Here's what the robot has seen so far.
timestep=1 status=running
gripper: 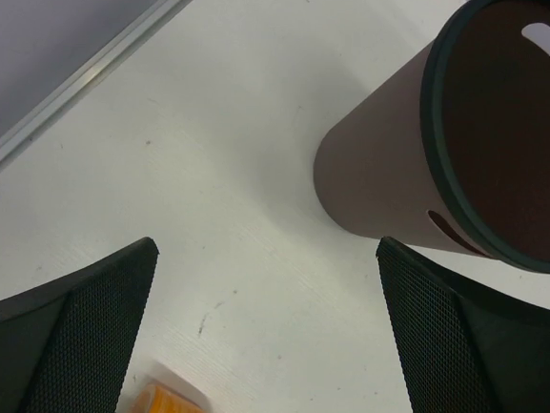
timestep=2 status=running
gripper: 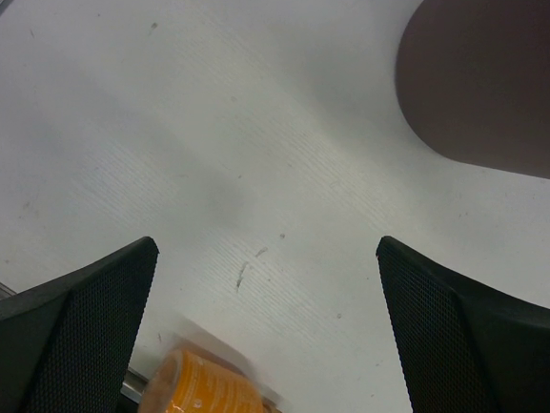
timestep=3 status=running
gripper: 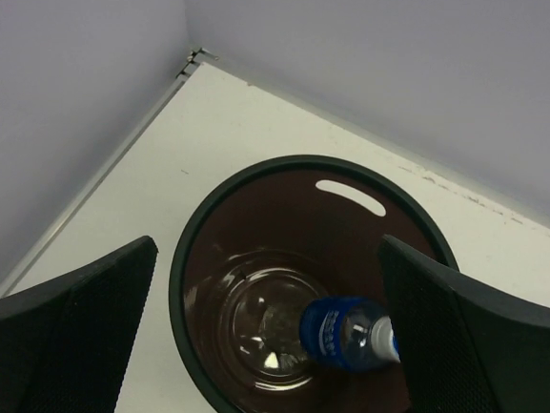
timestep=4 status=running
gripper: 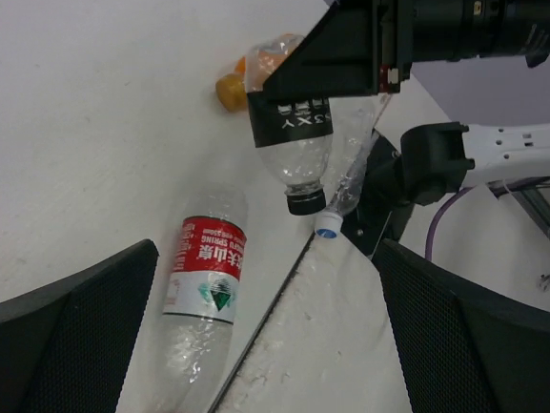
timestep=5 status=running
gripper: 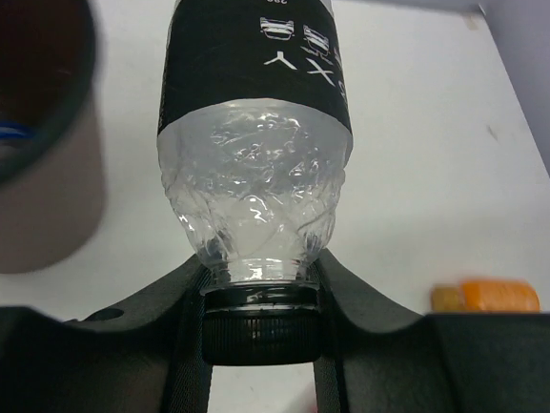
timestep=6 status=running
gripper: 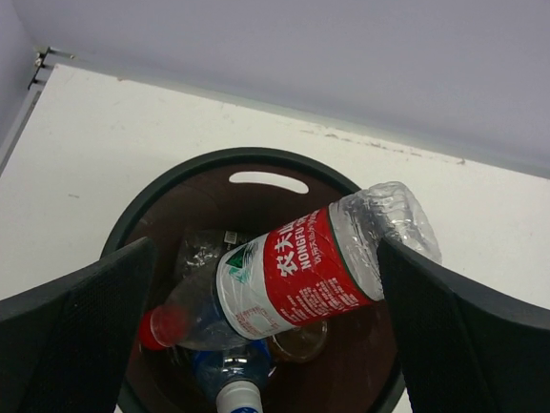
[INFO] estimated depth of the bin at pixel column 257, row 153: 25.8 cm
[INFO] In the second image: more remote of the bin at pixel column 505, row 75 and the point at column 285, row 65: The point at column 285, row 65
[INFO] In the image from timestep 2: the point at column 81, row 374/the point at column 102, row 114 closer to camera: The point at column 81, row 374
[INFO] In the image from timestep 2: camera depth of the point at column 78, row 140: 28.5 cm
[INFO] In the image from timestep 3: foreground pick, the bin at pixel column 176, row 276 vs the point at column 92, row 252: The bin at pixel column 176, row 276
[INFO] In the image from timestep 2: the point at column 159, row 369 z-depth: 30.0 cm
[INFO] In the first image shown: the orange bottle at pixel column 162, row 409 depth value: 34.7 cm
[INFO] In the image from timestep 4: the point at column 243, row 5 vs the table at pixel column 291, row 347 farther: The point at column 243, row 5
